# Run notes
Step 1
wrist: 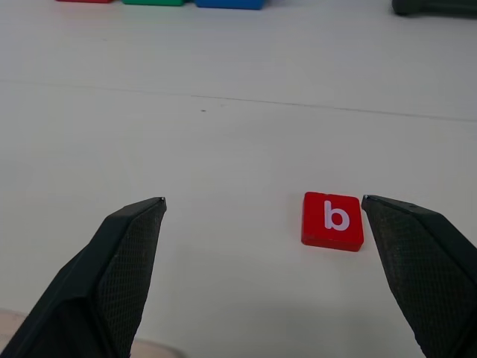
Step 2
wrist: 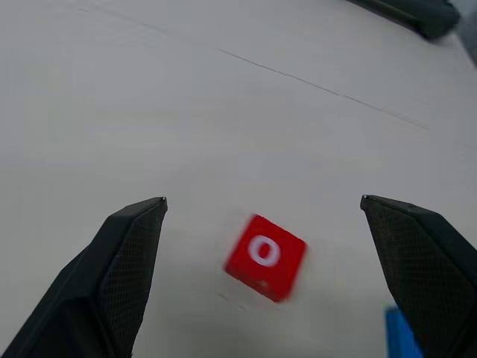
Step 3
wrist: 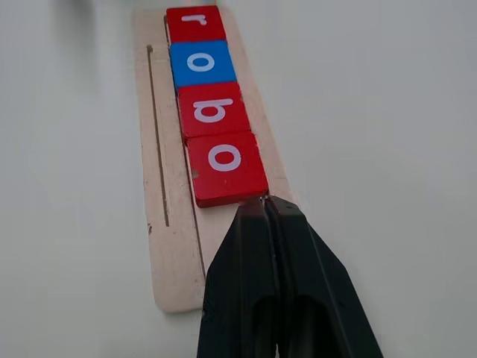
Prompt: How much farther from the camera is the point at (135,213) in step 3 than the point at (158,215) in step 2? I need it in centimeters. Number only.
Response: 3.3

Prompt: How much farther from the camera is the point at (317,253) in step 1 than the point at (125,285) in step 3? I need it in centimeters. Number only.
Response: 4.3

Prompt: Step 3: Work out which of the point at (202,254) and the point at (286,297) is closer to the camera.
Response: point at (286,297)

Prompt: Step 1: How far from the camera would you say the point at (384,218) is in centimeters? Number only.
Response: 9.1

